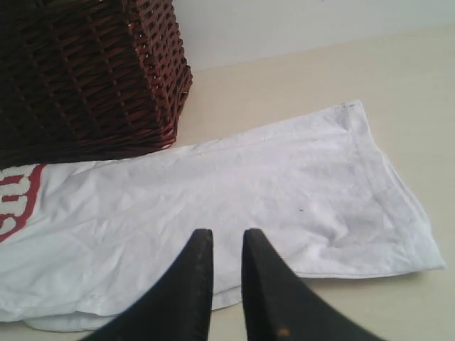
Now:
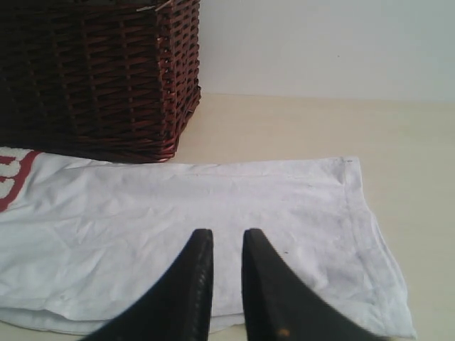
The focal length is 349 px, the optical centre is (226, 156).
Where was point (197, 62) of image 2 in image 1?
[181, 41]
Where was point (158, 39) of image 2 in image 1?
[129, 25]
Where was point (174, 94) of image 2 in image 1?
[161, 78]
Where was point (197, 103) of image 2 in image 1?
[190, 83]
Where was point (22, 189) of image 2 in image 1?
[36, 203]
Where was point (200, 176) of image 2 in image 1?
[203, 154]
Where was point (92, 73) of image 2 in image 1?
[74, 75]
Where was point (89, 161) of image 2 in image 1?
[94, 163]
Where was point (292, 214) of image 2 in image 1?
[301, 171]
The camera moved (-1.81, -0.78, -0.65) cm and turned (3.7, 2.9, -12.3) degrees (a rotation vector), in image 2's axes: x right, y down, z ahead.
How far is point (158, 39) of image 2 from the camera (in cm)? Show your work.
In image 1: (129, 25)
Lens distortion: small
Without the rotation = (129, 25) rotated by (-3.7, -2.9, 12.3) degrees = (140, 29)
Parallax in x = 140 - 158 = -18 px
Pixels from centre = 140 - 226 = -86 px
Depth = (focal length · move right - pixels from centre · move ahead) / parallax = (349 · (-1.81) - (-86) · (-0.65)) / (-18) = (-631.69 - 55.9) / (-18) = -687.59 / (-18) = 38.2 cm
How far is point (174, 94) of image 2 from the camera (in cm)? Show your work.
In image 1: (161, 78)
Lens distortion: small
Without the rotation = (161, 78) rotated by (-3.7, -2.9, 12.3) degrees = (159, 87)
Parallax in x = 159 - 174 = -15 px
Pixels from centre = 159 - 226 = -67 px
Depth = (focal length · move right - pixels from centre · move ahead) / parallax = (349 · (-1.81) - (-67) · (-0.65)) / (-15) = (-631.69 - 43.55) / (-15) = -675.24 / (-15) = 45.0 cm
